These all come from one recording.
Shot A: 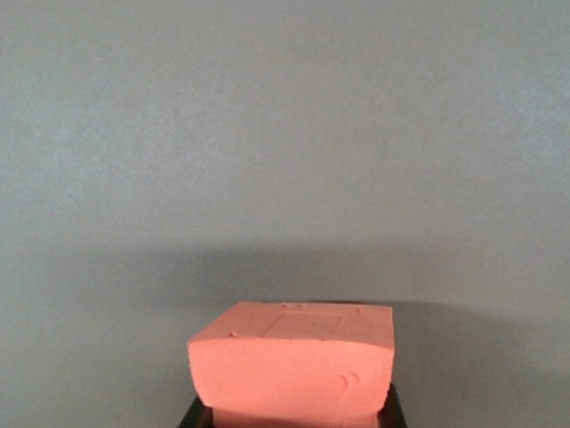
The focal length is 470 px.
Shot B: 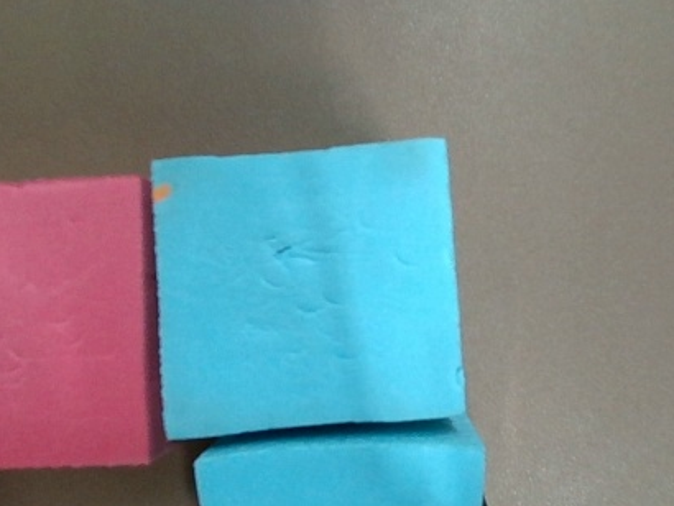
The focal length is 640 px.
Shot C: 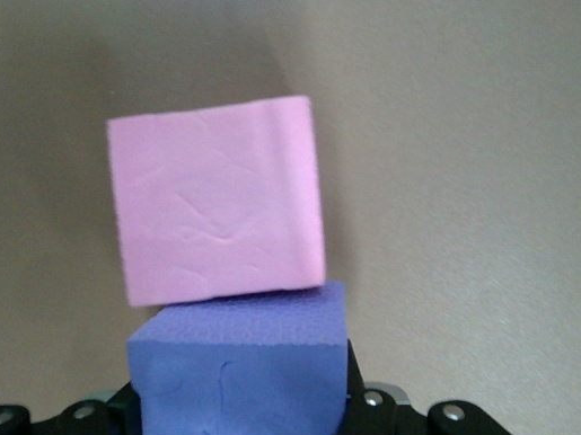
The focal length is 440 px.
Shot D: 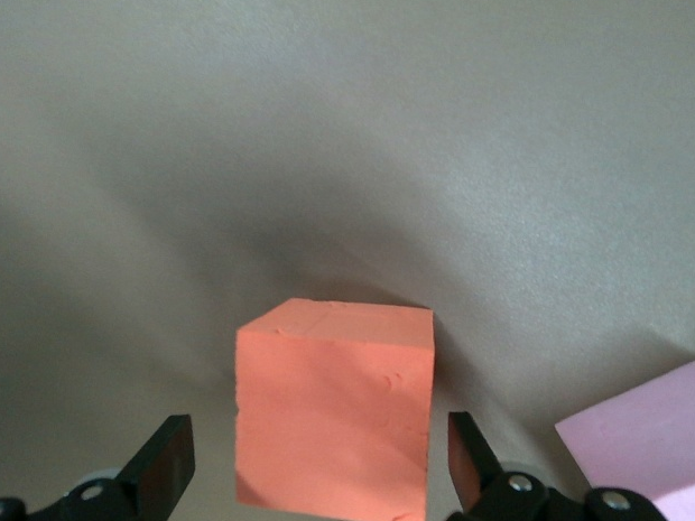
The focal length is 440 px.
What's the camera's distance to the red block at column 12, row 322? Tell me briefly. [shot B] Around 13.1 centimeters.
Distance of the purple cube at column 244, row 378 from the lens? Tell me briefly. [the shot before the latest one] 10.8 centimeters from the camera.
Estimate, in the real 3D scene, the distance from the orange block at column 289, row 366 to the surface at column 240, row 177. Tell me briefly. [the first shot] Looks like 12.2 centimeters.
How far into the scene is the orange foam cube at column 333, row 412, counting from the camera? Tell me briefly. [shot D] Roughly 12.5 centimeters.
